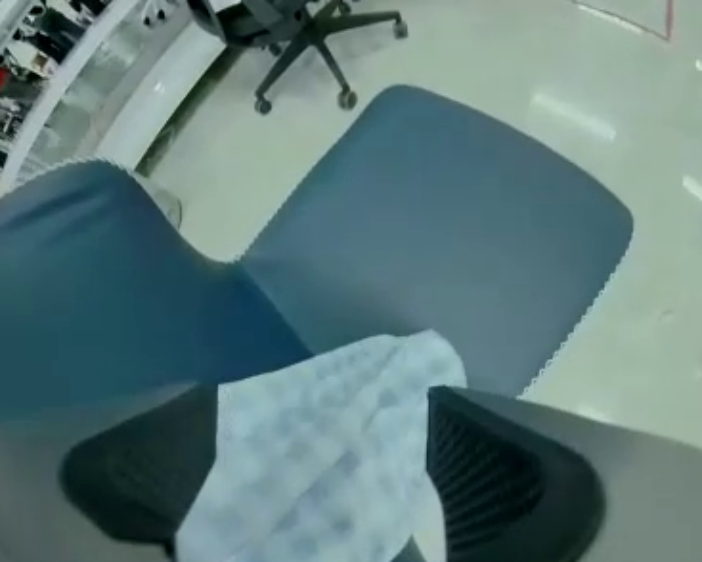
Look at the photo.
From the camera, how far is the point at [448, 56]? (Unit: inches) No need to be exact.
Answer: 31 inches
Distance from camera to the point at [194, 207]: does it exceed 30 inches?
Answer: yes
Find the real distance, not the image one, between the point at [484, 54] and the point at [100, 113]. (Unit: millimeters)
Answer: 2088 millimeters
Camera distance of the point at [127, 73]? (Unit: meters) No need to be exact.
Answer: 1.17 meters
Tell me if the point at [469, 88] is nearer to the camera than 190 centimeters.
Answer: yes
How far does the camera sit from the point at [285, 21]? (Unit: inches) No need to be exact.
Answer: 23 inches
